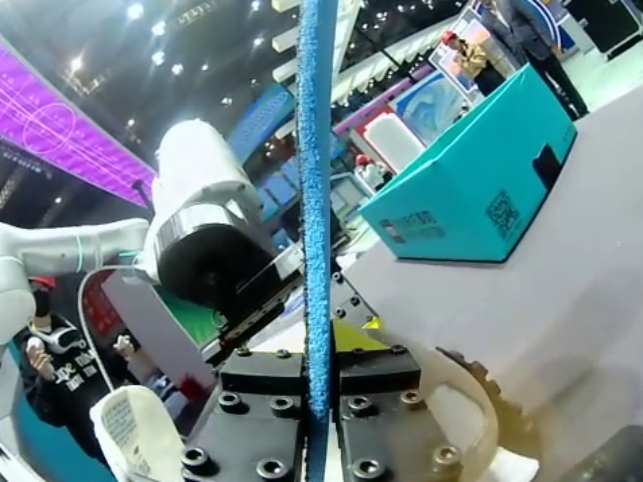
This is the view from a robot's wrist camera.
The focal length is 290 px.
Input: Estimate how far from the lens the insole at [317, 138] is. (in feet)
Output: 0.2
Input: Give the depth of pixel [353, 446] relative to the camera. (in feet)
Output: 0.2
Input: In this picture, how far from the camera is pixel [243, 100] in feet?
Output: 23.8
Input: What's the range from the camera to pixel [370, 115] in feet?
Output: 26.6
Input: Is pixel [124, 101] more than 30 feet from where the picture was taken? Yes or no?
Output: No
